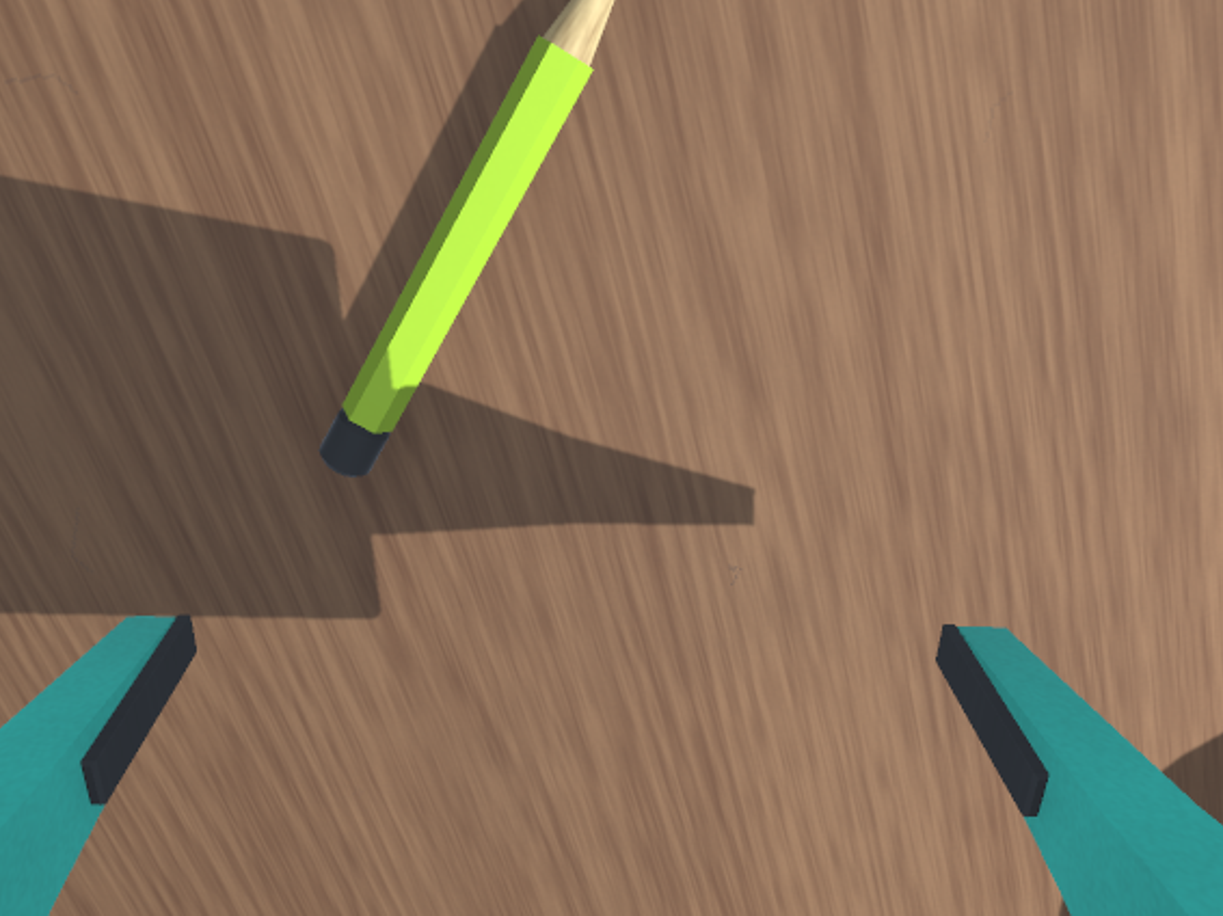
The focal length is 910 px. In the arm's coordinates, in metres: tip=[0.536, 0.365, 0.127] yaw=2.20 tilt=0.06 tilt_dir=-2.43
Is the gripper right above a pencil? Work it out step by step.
Pencil: at (476, 214)
Where the gripper would land: (568, 531)
Offset right in the image ≈ -0.013 m
Offset up in the image ≈ 0.050 m
Image right, in the arm's axes = (cos(yaw), sin(yaw)) = (cos(2.20), sin(2.20)) = (-0.589, 0.808)
Image up, in the arm's axes = (-sin(yaw), cos(yaw)) = (-0.808, -0.589)
Move = offset right × image right + offset up × image up = -0.013 × (-0.589, 0.808) + 0.050 × (-0.808, -0.589) = (-0.033, -0.040) m
Target = tip + move = (0.536, 0.365) + (-0.033, -0.040) = (0.503, 0.325) m
Distance to move = √((-0.033)² + (-0.040)²) = 0.052 m
Lined up (within 0.02 m)? 0.052 ≥ 0.02, so no
